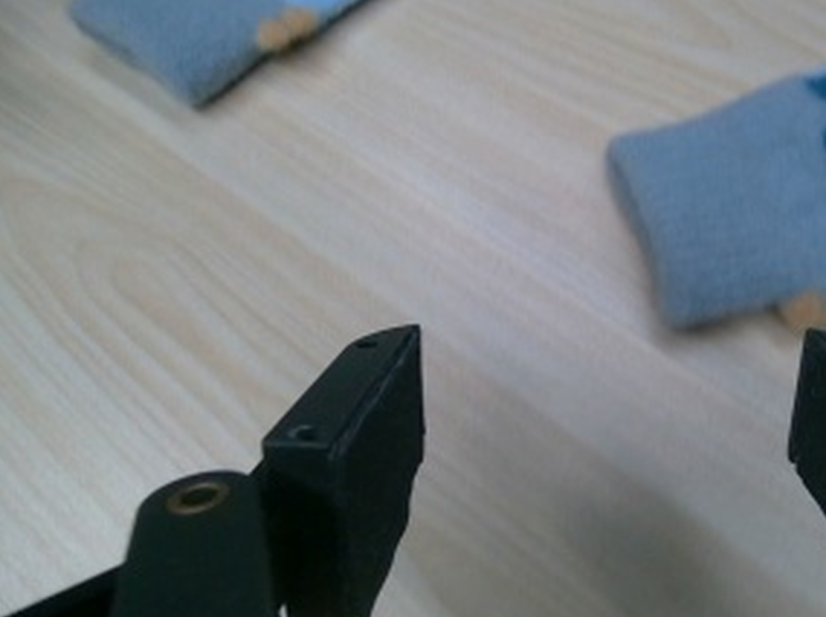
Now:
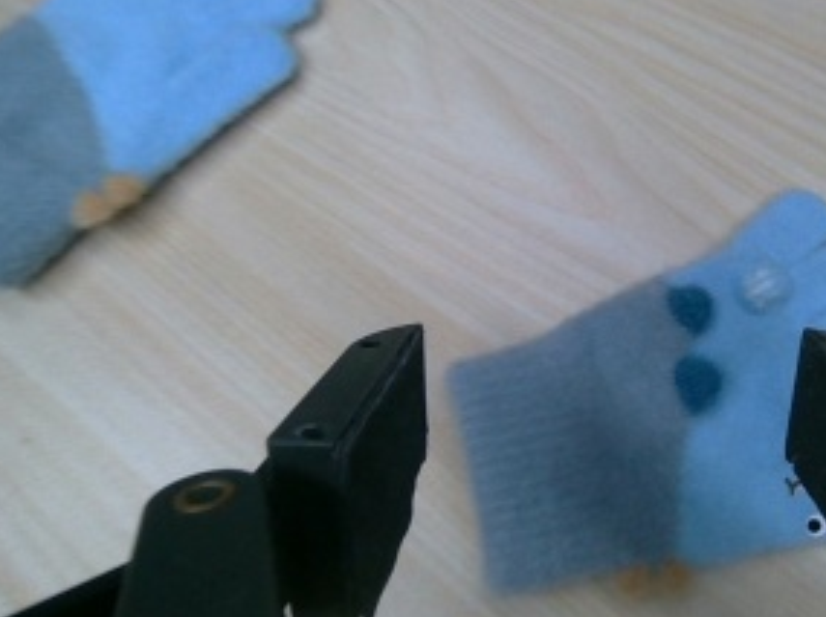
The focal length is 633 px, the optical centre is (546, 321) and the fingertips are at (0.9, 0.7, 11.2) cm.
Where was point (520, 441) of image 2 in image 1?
[688, 190]
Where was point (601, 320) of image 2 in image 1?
[748, 105]
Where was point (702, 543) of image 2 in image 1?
out of view
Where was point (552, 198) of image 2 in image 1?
[680, 35]
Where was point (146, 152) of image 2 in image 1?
out of view
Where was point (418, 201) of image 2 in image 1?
[560, 39]
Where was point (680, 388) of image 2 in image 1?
out of view
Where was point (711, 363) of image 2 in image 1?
out of view
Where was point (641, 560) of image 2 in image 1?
[813, 285]
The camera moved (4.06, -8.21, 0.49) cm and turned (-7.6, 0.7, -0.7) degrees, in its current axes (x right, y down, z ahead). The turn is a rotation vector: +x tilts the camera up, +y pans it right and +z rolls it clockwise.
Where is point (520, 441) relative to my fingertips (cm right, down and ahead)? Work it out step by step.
Same point in image 1: (688, 190)
Lens distortion: small
With the camera's turn undone = (688, 190) rotated by (7.6, -0.7, 0.7) degrees = (687, 102)
Parallax in y = 102 − 441 = -339 px
Pixels from centre = 102 − 321 = -219 px
Depth = (focal length × move down − pixels from centre × move ahead) / parallax = (633 × (-8.21) − (-219) × 0.49) / (-339) = (-5196.93 − (-107.31)) / (-339) = -5089.62 / (-339) = 15.0 cm
Right of the camera = (x − centre x) × depth / focal length = (520 − 546) × 15.0 / 633 = -0.6 cm
Down from the camera = (y − centre y) × depth / focal length = (441 − 321) × 15.0 / 633 = 2.8 cm
From the fingertips = (right, down, depth) − fingertips = (-0.6, 2.8, 15.0) − (0.9, 0.7, 11.2) = (-1.5, 2.1, 3.8) cm
Between the fingers? no
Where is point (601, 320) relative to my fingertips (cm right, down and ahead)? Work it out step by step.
Same point in image 1: (748, 105)
Lens distortion: small
With the camera's turn undone = (748, 105) rotated by (7.6, -0.7, 0.7) degrees = (754, 10)
Parallax in y = 10 − 320 = -310 px
Pixels from centre = 10 − 321 = -311 px
Depth = (focal length × move down − pixels from centre × move ahead) / parallax = (633 × (-8.21) − (-311) × 0.49) / (-310) = (-5196.93 − (-152.39)) / (-310) = -5044.54 / (-310) = 16.3 cm
Right of the camera = (x − centre x) × depth / focal length = (601 − 546) × 16.3 / 633 = 1.4 cm
Down from the camera = (y − centre y) × depth / focal length = (320 − 321) × 16.3 / 633 = 0.0 cm
From the fingertips = (right, down, depth) − fingertips = (1.4, 0.0, 16.3) − (0.9, 0.7, 11.2) = (0.5, -0.7, 5.1) cm
Between the fingers? no
